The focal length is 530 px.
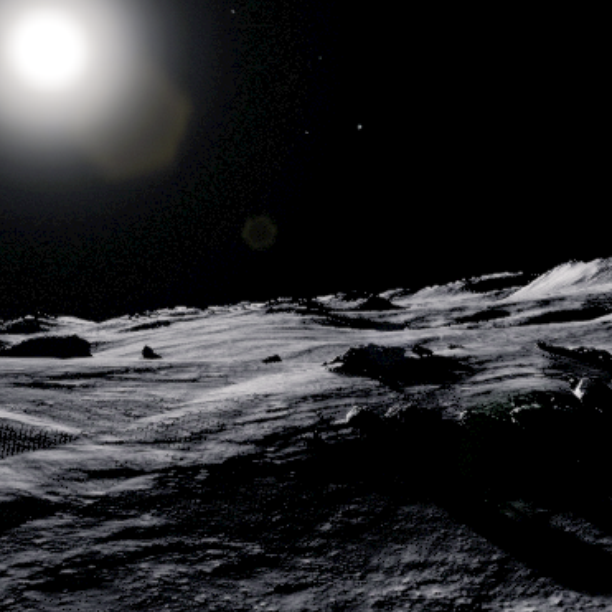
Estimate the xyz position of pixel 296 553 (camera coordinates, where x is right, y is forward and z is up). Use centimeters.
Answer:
(-19, 1110, -511)

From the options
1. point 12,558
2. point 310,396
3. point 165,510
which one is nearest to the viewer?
point 12,558

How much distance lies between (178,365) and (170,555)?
76.4 ft

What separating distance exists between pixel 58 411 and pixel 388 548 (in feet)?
50.3

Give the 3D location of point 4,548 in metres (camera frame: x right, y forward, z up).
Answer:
(-6.09, 11.02, -4.92)

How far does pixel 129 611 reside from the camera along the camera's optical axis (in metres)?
9.10

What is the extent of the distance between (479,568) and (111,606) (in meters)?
6.62

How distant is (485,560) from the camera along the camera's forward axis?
10.4 meters

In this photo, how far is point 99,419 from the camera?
20429 mm

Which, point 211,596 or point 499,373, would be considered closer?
point 211,596

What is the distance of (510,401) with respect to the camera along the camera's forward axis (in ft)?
53.4

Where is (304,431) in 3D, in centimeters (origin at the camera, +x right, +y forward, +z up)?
(-3, 1743, -413)

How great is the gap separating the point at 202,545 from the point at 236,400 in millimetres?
10314

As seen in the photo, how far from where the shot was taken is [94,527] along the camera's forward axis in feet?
39.7

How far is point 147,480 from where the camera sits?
1471 centimetres

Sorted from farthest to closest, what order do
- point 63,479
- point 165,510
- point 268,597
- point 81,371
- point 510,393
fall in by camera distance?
point 81,371 > point 510,393 > point 63,479 > point 165,510 > point 268,597

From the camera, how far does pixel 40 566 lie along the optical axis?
10338 mm

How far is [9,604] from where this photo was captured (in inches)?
360

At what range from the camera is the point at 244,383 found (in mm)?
25521

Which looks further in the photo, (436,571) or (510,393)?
(510,393)

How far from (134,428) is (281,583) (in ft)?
35.9

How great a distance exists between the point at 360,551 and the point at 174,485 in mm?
5600

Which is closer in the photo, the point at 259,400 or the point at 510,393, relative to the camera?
the point at 510,393
